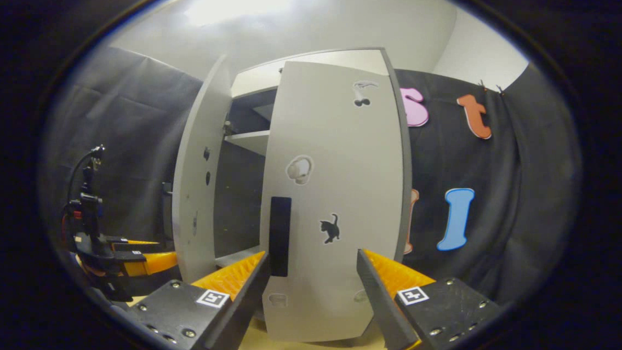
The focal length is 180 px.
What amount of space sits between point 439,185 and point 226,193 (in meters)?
0.774

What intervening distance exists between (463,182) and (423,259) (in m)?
0.400

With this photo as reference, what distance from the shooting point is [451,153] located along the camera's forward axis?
545 mm

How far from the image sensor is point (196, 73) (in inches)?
29.54

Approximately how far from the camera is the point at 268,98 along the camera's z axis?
20.31 inches

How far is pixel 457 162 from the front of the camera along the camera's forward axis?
53.5cm

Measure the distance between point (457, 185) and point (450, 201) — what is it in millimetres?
77

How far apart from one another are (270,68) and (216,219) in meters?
0.565

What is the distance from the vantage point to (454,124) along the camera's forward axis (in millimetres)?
547

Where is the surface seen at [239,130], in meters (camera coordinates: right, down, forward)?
(-0.247, -0.176, 0.557)

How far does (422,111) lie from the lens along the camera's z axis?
59.6cm

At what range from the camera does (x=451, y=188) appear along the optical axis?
1.767ft

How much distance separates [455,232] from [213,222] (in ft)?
2.970

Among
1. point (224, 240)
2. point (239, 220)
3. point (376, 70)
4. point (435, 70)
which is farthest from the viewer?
point (435, 70)

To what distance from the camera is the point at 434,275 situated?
20.55 inches

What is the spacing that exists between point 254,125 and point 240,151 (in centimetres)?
13.9

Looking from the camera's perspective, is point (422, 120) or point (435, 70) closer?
point (422, 120)

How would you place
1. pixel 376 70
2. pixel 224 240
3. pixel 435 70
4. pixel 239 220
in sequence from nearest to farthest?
pixel 376 70
pixel 224 240
pixel 239 220
pixel 435 70

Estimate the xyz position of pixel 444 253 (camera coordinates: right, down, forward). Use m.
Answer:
(0.580, 0.381, 0.524)

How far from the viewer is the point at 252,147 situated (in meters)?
0.588

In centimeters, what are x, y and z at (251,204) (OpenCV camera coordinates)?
(-22.6, 12.7, 63.4)

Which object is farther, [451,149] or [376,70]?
[451,149]
